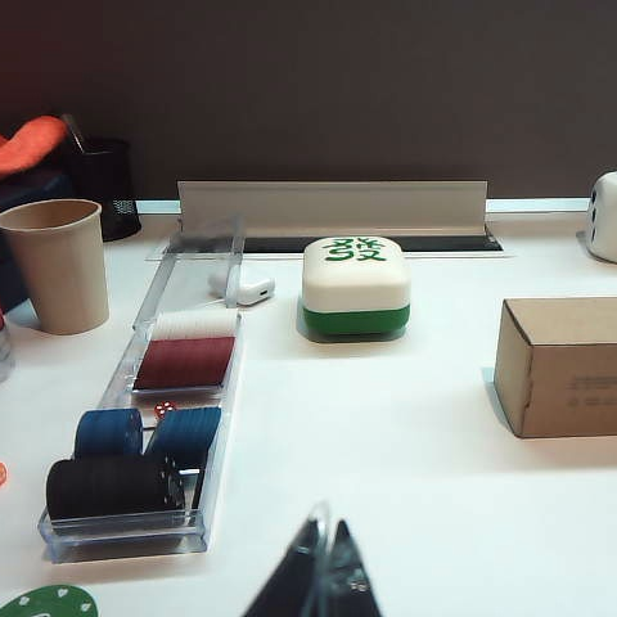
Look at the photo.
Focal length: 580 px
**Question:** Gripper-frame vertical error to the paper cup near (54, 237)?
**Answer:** 85 mm down

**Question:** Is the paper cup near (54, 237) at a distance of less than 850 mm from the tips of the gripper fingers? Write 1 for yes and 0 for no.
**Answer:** 1

